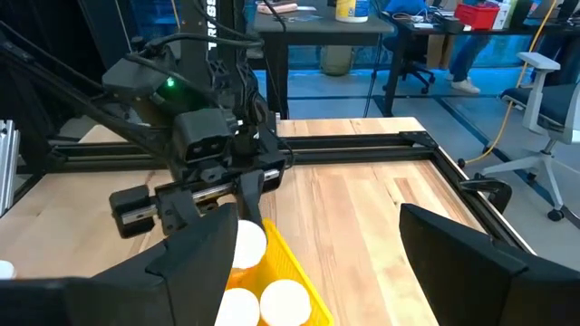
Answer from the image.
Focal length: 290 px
Q: I want to know how far the spot at pixel (494,33) is from the camera.
[1] 1198 mm [2] 1934 mm
A: 2
Q: Of the spot at pixel (540,128) and the spot at pixel (327,231), which one is farther from the camera?
[1] the spot at pixel (540,128) [2] the spot at pixel (327,231)
A: 1
Q: The spot at pixel (319,131) is how far from the camera?
[1] 299 mm [2] 649 mm
A: 2
Q: which is deeper the spot at pixel (200,291) or the spot at pixel (256,183)
[1] the spot at pixel (200,291) [2] the spot at pixel (256,183)
A: 2
Q: Give me the depth of the spot at pixel (353,137).
[1] 2558 mm [2] 608 mm [3] 1247 mm
A: 2
Q: What's the as-the-crow-flies distance from the spot at pixel (494,33) to the spot at pixel (353,137)?
[1] 496 mm [2] 988 mm [3] 1968 mm [4] 3920 mm
A: 3
Q: Could you tell me how far apart the spot at pixel (327,231) and the spot at pixel (200,291) really are?
[1] 741 mm [2] 362 mm
A: 2
